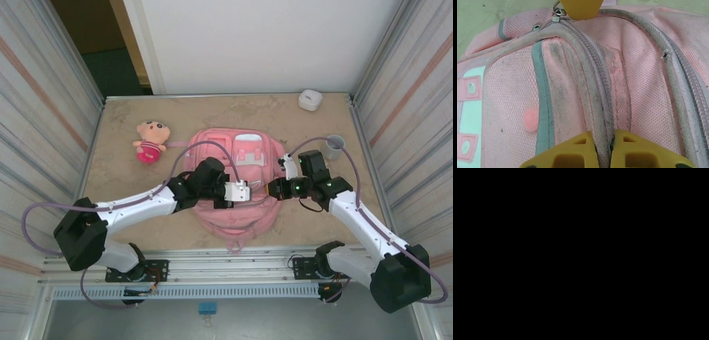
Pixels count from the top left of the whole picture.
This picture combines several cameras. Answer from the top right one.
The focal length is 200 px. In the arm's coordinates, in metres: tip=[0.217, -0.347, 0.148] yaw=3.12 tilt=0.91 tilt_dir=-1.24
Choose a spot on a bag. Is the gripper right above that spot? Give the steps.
Bag: pixel (656, 77)
Where the gripper would land: (655, 143)
Error right in the picture ≈ 0.024 m
Error up in the picture ≈ 0.031 m
Picture right, in the arm's axes = (cos(yaw), sin(yaw)) = (cos(3.12), sin(3.12)) = (-1.000, 0.022)
Picture up, in the arm's axes = (-sin(yaw), cos(yaw)) = (-0.022, -1.000)
Move = error right × picture right + error up × picture up = 0.024 × (-1.000, 0.022) + 0.031 × (-0.022, -1.000) = (-0.025, -0.030) m
Target = tip + move = (0.217, -0.347) + (-0.025, -0.030) = (0.192, -0.377) m
Distance to move = √((-0.025)² + (-0.030)²) = 0.039 m
Lined up (within 0.02 m)? 0.039 ≥ 0.02, so no
